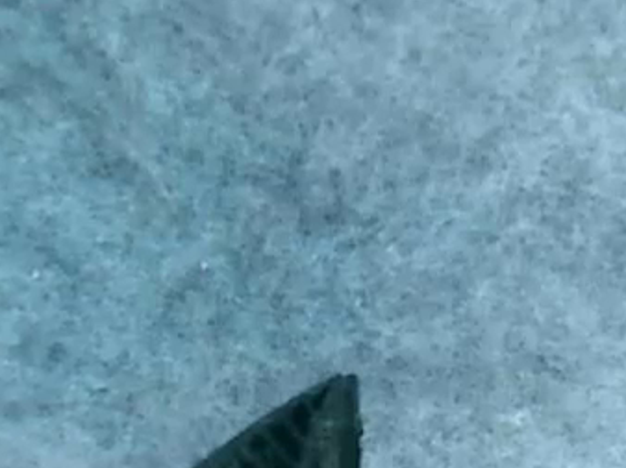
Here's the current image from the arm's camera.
Prompt: Along the viewing direction, how far away is pixel (454, 82)?
Response: 125mm.

Prompt: What is the depth value of pixel (513, 396)?
Response: 128mm.

Prompt: Estimate the camera's range to pixel (210, 363).
Response: 131mm.

Prompt: What's the camera depth reading for pixel (484, 208)?
Response: 126mm.

Prompt: So how far away from us is pixel (204, 439) in this picture?
Response: 132mm.

